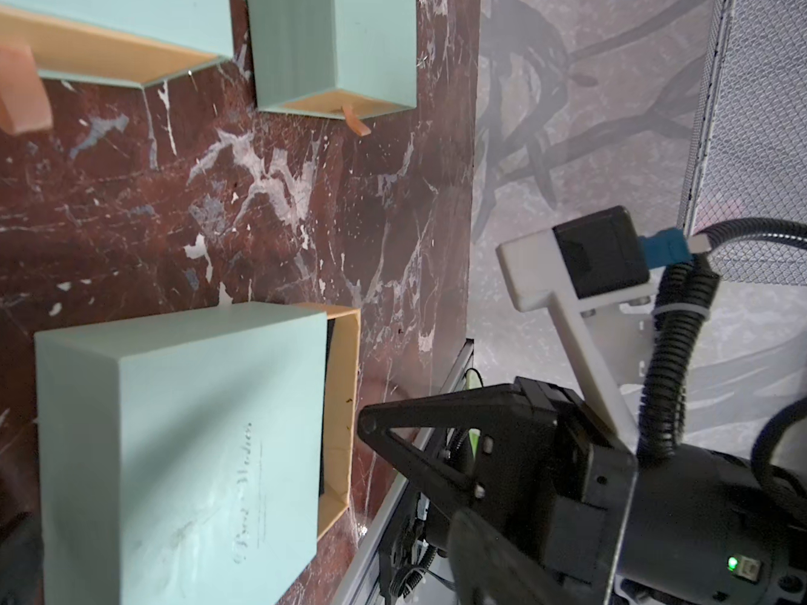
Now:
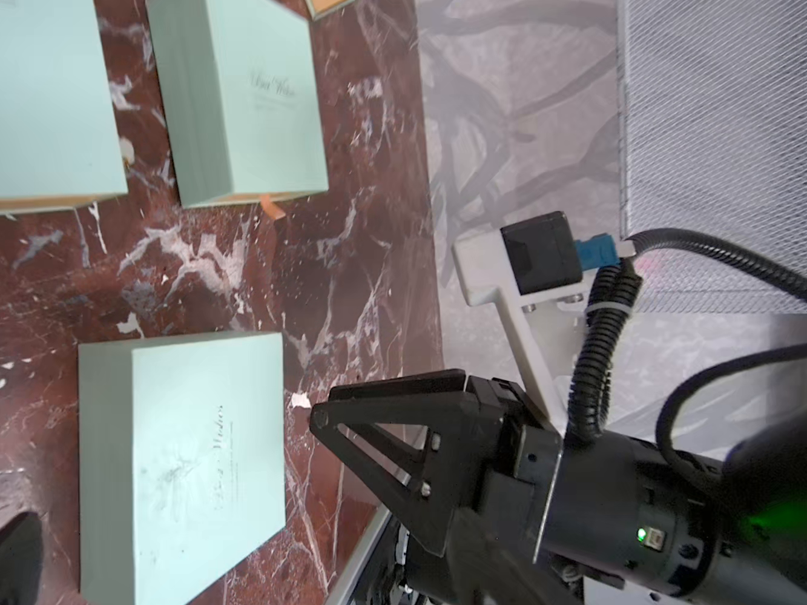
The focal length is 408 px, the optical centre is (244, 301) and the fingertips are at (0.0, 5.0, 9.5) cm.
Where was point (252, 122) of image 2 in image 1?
out of view
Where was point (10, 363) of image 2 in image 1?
[67, 283]
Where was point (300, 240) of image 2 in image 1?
[363, 172]
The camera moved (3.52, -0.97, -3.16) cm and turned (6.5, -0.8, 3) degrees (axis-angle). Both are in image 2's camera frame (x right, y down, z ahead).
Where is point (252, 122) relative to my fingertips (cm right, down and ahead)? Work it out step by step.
Same point in image 1: out of view, so can't triangulate
Depth by eye ≈ 19.1 cm
Right of the camera ≈ 0.4 cm
Down from the camera ≈ -7.9 cm
Offset = (right, down, depth) - fingertips = (0.4, -7.9, 19.1) - (0.0, 5.0, 9.5) = (0.4, -12.9, 9.6) cm
Between the fingers? no
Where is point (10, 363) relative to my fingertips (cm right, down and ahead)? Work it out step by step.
Same point in image 1: (67, 283)
Lens distortion: small
With the camera's turn undone = (67, 283) rotated by (-6.5, 0.8, -3) degrees = (74, 338)
Shift in x = 74 - 10 = 64 px
Pixels from centre = 74 - 244 = -170 px
Depth = (focal length · move right - pixels from centre · move ahead) / shift = (408 · 3.52 - (-170) · (-3.16)) / 64 = (1436.16 - 537.2) / 64 = 898.96 / 64 = 14.0 cm
Right of the camera = (x - centre x) · depth / focal length = (10 - 244) · 14.0 / 408 = -8.0 cm
Down from the camera = (y - centre y) · depth / focal length = (363 - 301) · 14.0 / 408 = 2.1 cm
Offset = (right, down, depth) - fingertips = (-8.0, 2.1, 14.0) - (0.0, 5.0, 9.5) = (-8.0, -2.9, 4.5) cm
Between the fingers? no
